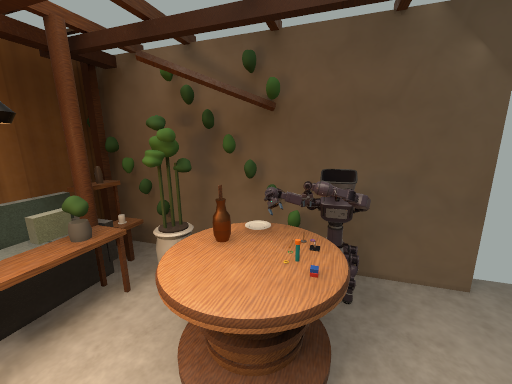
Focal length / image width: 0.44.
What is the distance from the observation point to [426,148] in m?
2.561

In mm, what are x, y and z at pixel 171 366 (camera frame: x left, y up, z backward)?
(667, -1378, -1882)

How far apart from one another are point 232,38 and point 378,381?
371.2cm

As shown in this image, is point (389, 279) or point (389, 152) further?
point (389, 279)

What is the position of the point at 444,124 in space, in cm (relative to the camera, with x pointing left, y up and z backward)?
(-195.2, 69.9, -246.7)

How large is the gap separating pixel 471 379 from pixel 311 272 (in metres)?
1.541

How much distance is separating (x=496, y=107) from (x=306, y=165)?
1894 millimetres

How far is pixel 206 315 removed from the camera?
3.967 ft

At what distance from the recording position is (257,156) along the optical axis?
10.448ft

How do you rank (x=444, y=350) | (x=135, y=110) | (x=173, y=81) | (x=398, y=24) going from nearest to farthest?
(x=444, y=350) → (x=398, y=24) → (x=173, y=81) → (x=135, y=110)

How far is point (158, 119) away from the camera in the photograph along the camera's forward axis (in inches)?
106.99

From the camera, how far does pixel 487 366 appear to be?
72.74 inches

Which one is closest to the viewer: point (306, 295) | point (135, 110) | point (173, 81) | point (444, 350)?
point (306, 295)

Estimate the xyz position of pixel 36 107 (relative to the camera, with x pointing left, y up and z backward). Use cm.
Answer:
(284.1, 109.4, -308.4)

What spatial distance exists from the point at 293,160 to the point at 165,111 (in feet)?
6.607

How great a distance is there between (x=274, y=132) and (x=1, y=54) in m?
3.281

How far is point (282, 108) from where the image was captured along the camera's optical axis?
295.0 centimetres

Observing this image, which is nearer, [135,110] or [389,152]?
[389,152]

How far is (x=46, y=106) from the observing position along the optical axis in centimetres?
318.8

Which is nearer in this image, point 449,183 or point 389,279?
point 449,183

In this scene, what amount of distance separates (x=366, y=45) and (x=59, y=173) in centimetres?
426.1

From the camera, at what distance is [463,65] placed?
232.1 cm

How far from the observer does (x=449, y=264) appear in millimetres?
2725
